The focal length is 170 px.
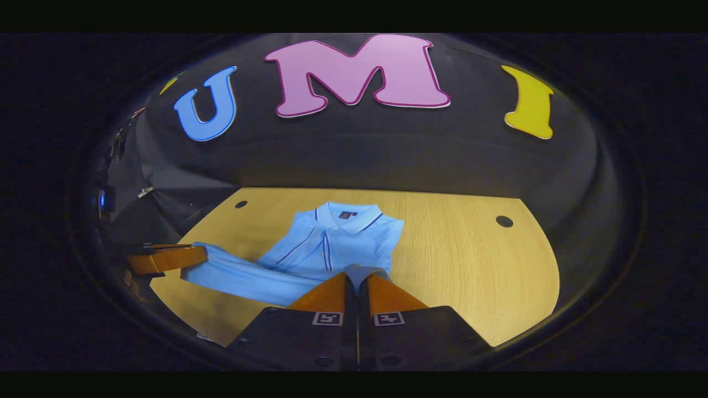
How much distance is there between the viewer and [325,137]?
1.241 feet

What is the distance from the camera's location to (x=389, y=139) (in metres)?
0.356

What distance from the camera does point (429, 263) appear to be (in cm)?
31.0

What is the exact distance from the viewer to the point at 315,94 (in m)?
0.263

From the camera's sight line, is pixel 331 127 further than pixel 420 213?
No

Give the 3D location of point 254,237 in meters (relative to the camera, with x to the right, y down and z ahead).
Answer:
(-0.299, 0.086, 0.430)

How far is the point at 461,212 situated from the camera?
42.8cm

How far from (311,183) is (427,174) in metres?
0.386

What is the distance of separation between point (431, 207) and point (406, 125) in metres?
0.280

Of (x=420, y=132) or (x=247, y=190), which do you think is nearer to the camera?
(x=420, y=132)

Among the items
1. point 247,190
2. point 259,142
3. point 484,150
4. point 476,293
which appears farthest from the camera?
point 247,190

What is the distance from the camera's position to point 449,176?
0.412 m

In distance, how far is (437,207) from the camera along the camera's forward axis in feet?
1.517

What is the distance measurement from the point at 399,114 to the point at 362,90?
101 millimetres

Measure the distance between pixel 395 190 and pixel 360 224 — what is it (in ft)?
0.694

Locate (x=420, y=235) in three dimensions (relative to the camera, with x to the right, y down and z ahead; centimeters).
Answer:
(16.1, 6.5, 38.2)

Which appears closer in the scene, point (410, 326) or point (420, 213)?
point (410, 326)

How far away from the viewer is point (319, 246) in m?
0.377

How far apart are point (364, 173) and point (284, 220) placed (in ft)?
0.951

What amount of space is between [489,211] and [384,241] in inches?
15.19

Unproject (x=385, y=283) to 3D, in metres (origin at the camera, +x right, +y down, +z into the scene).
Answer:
(0.025, 0.064, 0.121)

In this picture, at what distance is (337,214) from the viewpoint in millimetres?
467

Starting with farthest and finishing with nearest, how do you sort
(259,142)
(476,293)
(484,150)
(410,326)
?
1. (259,142)
2. (484,150)
3. (476,293)
4. (410,326)
